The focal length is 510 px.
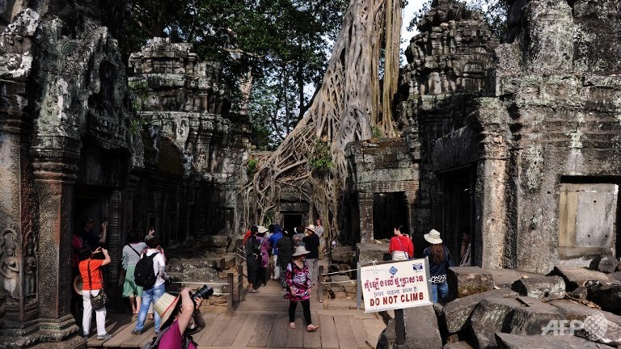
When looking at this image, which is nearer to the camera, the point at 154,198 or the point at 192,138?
the point at 154,198

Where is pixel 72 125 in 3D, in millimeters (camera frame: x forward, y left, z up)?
(5453, 2554, 525)

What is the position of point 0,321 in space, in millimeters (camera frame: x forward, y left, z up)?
(4855, 2962, -1402)

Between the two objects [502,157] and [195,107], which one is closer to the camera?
[502,157]

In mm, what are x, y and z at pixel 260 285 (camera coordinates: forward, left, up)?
(10633, 1040, -2325)

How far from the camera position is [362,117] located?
16859 mm

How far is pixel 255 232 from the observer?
10055 mm

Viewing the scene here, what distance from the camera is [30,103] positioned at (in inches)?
201

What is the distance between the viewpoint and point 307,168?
57.2 feet

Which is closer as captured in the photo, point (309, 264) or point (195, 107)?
point (309, 264)

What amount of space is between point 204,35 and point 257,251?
14.7m

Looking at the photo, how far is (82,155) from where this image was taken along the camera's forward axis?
6082 mm

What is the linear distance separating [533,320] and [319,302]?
17.3 feet

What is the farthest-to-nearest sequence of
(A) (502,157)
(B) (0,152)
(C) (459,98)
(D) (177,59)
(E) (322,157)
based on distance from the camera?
1. (E) (322,157)
2. (D) (177,59)
3. (C) (459,98)
4. (A) (502,157)
5. (B) (0,152)

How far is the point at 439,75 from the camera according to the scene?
13391mm

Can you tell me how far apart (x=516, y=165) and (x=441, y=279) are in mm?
1698

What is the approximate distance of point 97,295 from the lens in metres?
5.71

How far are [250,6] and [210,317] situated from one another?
17.8 meters

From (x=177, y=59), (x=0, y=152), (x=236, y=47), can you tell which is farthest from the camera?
(x=236, y=47)

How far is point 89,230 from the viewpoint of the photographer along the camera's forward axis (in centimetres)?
677

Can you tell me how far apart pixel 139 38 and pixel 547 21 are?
15.8 meters

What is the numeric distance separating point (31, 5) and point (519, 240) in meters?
6.03

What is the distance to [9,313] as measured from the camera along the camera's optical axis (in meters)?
4.98
